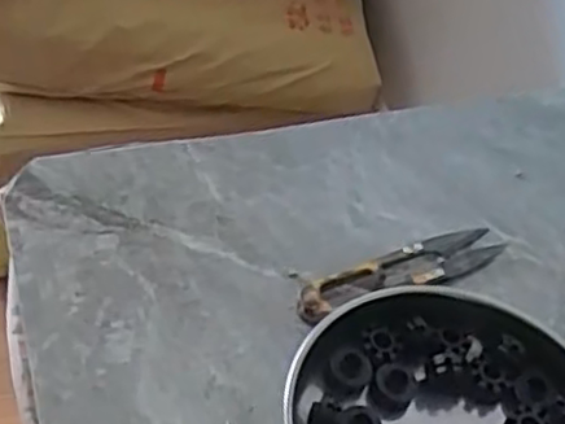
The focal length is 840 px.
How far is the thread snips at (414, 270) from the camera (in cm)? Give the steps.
Edges: (296, 307), (503, 242)
Actual span ≈ 10.6 cm
Span in the image = sqrt((503 - 296)^2 + (307 - 242)^2) = 217 px
Distance from the camera = focal length * actual span / span in the image = 840 * 10.6 / 217 = 41.0 cm
